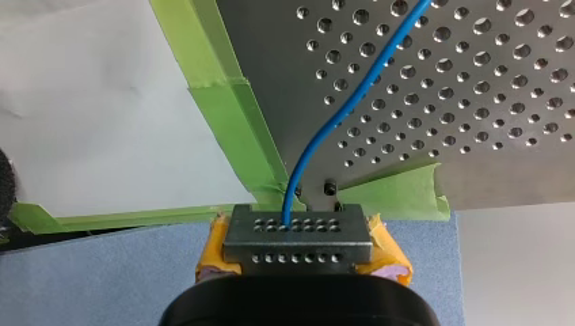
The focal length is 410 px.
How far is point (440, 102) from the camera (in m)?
0.26
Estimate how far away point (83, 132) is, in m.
0.33
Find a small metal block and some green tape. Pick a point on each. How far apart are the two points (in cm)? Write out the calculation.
Small metal block: at (318, 246), depth ≈ 10.3 cm
Green tape: at (398, 196), depth ≈ 30.9 cm
Difference across the image ≈ 7.5 cm
Depth difference = 30.9 − 10.3 = 20.6 cm
Total distance = √(difference across the image² + depth difference²) = √(7.5² + 20.6²) = 21.9 cm
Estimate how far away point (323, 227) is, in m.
0.11
